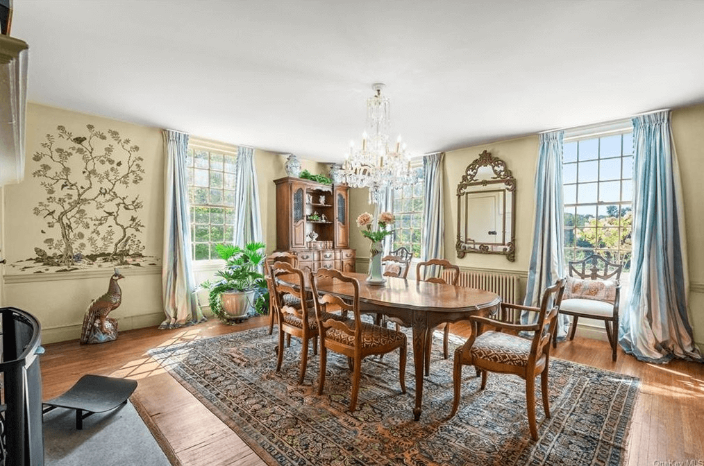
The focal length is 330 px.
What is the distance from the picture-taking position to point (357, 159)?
10.8 ft

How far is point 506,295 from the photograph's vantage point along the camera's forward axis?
15.5 ft

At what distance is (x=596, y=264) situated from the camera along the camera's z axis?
410 centimetres

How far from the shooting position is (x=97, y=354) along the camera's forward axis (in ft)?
11.4

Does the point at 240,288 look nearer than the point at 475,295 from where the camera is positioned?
No

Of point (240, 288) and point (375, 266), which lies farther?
point (240, 288)

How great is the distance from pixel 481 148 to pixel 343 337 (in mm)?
3813

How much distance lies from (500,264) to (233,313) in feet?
12.7

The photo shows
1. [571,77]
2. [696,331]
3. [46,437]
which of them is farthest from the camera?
[696,331]

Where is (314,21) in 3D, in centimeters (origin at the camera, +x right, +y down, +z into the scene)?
(-24, -135, 212)

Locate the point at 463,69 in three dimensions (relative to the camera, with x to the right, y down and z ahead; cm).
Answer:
(91, -133, 271)

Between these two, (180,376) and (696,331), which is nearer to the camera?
(180,376)

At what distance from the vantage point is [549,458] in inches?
74.6

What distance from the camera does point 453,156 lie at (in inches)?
209

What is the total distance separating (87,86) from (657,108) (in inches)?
225

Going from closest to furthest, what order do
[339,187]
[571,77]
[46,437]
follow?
[46,437], [571,77], [339,187]

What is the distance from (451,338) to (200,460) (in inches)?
117

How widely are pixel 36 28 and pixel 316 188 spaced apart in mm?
4023

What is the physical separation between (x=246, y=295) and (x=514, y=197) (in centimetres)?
402

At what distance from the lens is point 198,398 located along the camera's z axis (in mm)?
2570

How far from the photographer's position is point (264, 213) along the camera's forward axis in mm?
5594

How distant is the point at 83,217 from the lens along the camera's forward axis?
396 centimetres

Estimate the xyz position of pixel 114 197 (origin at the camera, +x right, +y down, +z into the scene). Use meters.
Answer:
(-2.98, -0.45, 4.17)
